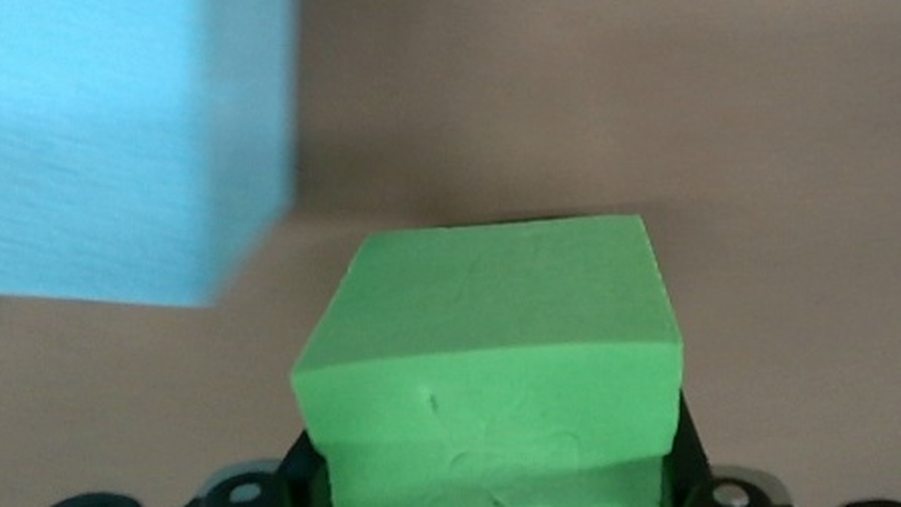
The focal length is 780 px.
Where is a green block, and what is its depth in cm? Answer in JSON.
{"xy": [489, 373], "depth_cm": 12.3}
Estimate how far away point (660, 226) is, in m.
0.197
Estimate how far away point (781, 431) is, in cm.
21.5
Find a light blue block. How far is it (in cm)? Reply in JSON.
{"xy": [99, 85], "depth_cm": 12.0}
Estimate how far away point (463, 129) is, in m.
0.187
